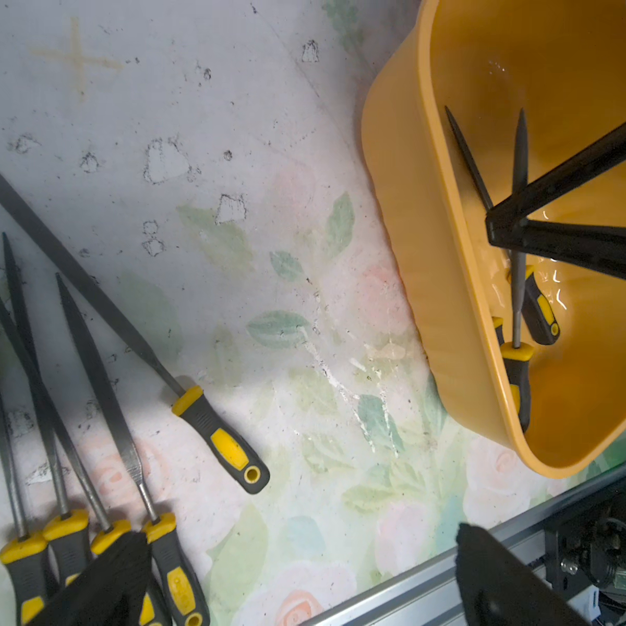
Aligning the TCP with the black-and-yellow handle at [237, 457] requires a shift to the left.
Along where the gripper points, the separation between its tips and the black-and-yellow handle at [237, 457] is 6.4 cm.
